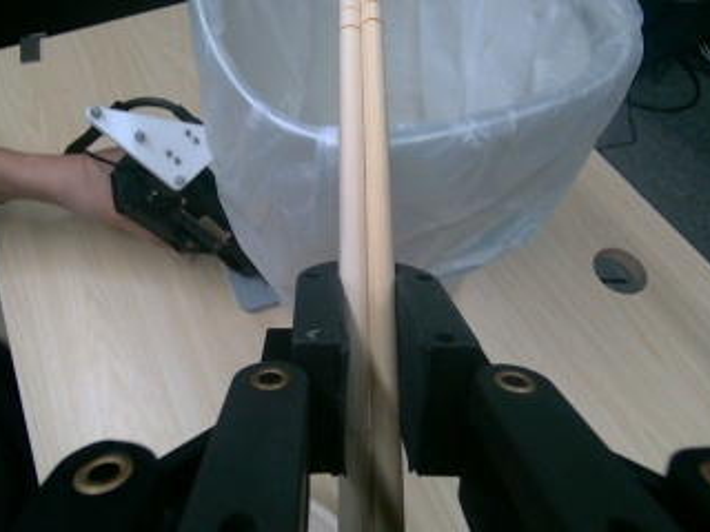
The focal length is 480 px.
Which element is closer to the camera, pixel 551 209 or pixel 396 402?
pixel 396 402

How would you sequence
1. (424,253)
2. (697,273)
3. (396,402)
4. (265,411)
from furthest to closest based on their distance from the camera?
(697,273), (424,253), (396,402), (265,411)

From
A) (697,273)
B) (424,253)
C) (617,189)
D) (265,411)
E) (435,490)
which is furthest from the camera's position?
(617,189)

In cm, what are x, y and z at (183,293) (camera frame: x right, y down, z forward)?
(-15.1, 2.4, 41.1)

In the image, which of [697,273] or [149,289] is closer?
[149,289]

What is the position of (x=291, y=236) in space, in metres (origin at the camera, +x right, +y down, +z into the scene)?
(-0.032, -0.015, 0.238)

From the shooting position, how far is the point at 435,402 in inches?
3.00

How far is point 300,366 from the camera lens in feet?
0.24

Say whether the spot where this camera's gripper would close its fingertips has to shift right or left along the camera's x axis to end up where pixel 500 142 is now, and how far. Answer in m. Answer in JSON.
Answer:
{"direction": "right", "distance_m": 0.062}

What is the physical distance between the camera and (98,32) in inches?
22.06

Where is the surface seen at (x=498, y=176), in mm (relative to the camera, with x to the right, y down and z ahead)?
(66, -42, 231)

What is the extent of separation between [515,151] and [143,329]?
12.57 inches

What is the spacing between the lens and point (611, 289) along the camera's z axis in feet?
1.52

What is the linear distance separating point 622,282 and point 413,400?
45.5cm

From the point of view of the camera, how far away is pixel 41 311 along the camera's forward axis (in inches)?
15.25

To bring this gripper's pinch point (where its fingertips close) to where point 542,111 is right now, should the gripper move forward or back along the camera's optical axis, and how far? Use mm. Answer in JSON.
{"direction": "forward", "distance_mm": 98}

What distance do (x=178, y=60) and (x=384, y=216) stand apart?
54.2 centimetres

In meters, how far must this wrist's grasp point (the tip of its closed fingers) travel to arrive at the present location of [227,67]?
0.14

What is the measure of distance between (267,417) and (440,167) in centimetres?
16.5

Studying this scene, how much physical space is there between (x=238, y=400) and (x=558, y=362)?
1.331 ft

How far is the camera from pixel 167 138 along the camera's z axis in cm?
30.2

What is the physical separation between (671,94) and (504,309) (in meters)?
1.63

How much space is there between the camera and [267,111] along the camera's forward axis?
194mm

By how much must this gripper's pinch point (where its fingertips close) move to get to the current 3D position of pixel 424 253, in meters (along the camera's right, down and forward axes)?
(0.040, -0.014, 0.167)

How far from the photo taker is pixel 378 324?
0.10 meters

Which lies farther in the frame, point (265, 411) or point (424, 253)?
point (424, 253)

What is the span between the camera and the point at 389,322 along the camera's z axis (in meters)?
0.10
